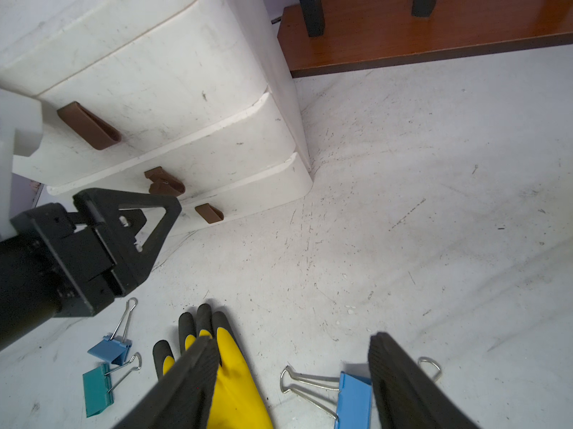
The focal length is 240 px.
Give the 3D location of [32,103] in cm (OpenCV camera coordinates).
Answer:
(-16.7, -6.8, 15.8)

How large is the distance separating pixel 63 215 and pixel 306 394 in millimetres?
262

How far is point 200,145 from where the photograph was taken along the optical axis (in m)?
0.224

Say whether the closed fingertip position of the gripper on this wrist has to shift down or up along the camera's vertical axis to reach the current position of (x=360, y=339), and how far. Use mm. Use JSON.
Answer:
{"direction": "down", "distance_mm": 76}

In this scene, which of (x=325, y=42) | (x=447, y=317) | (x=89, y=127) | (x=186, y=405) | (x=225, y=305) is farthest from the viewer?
(x=325, y=42)

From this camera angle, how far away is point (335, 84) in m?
0.375

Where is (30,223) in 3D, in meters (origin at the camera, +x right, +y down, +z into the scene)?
(-0.137, 0.005, 0.131)

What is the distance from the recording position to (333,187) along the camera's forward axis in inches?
12.75

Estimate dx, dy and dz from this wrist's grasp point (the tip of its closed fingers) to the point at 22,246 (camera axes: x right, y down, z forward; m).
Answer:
(-0.154, -0.031, 0.045)

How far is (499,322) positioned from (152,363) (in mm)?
407

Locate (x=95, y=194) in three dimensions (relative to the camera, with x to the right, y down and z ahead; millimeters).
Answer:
(-122, -12, 155)

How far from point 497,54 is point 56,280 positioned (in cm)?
49.6

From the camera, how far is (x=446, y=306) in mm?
242

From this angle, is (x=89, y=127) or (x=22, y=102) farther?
(x=89, y=127)

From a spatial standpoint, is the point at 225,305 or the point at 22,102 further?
the point at 225,305

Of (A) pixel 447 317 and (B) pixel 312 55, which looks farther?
(B) pixel 312 55

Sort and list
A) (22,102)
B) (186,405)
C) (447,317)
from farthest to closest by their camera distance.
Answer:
(447,317) > (22,102) > (186,405)

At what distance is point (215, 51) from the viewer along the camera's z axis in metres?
0.157

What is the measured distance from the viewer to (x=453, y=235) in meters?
0.260

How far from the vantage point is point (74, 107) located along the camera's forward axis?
0.176 metres

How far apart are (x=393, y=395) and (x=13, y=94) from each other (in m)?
0.249

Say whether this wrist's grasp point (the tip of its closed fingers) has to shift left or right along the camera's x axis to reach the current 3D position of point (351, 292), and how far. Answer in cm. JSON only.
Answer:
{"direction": "right", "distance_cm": 7.3}

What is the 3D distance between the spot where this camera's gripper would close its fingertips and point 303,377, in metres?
0.207

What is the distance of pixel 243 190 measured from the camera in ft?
0.947

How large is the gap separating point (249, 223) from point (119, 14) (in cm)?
25.0

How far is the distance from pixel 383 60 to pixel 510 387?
1.245 ft

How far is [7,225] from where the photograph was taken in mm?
140
